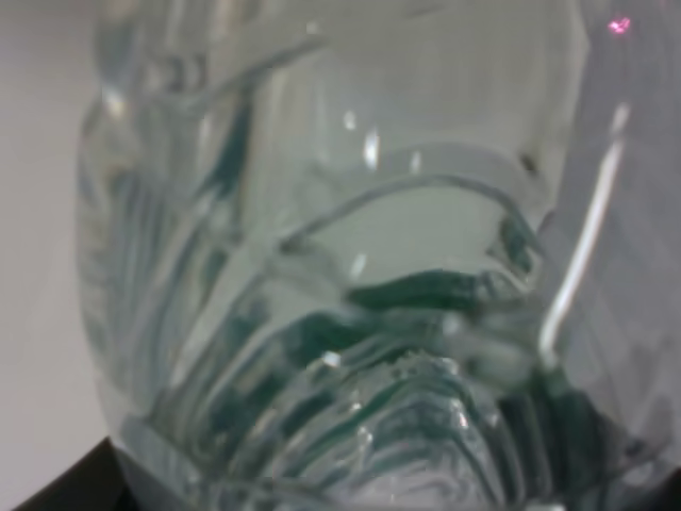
### Determine whether the surface at [65, 491] is located at a distance greater than 2 in from the camera.
yes

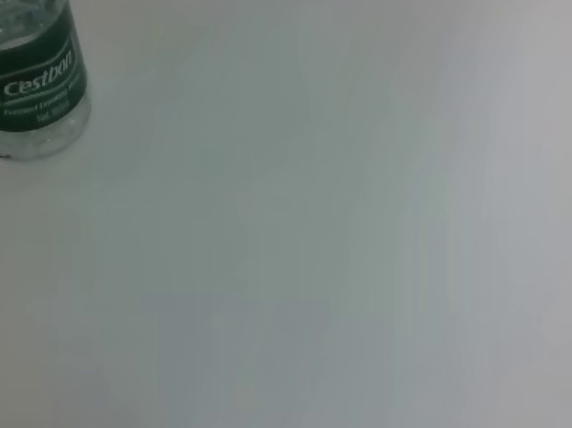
### Determine whether the bottle seen at [3, 44] is located at a distance greater than 30 in from the camera.
no

